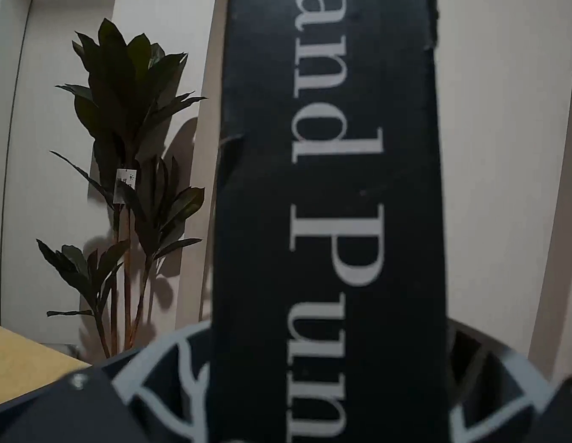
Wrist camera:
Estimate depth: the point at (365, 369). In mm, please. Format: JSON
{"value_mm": 72}
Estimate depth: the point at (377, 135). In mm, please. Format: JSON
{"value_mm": 76}
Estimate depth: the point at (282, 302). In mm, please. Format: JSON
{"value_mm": 76}
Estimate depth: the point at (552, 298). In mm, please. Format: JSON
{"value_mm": 1376}
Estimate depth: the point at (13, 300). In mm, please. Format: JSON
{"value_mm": 2258}
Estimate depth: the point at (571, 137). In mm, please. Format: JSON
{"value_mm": 1315}
